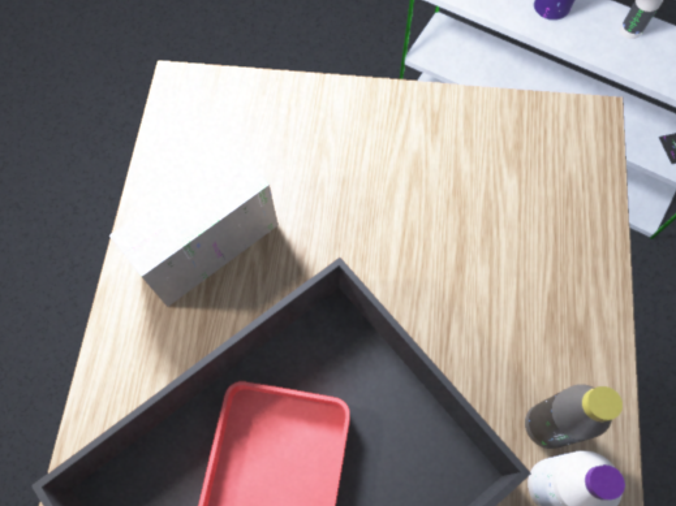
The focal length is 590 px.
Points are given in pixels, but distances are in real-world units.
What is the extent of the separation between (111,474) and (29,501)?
105.4 cm

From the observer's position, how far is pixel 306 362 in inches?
27.09

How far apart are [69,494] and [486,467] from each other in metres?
0.46

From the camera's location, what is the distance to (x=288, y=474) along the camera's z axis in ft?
2.08

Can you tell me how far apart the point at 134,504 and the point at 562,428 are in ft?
1.50

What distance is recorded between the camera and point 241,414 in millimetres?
660

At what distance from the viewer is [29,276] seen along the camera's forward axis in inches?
67.12

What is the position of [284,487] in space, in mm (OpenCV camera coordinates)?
(-59, 258, 627)

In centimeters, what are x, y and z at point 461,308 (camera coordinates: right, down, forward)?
(15.0, 6.9, 71.8)

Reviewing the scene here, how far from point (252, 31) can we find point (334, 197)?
1.49 meters

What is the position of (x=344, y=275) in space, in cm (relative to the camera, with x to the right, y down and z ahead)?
(0.7, 2.6, 66.8)

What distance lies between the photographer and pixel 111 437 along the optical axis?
23.25 inches

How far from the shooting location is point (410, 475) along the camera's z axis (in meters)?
0.64

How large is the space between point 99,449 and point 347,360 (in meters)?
0.29

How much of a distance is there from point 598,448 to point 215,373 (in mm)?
438

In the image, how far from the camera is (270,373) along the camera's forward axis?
682mm

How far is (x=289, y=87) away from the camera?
85.4cm

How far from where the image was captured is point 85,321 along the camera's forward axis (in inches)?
64.82
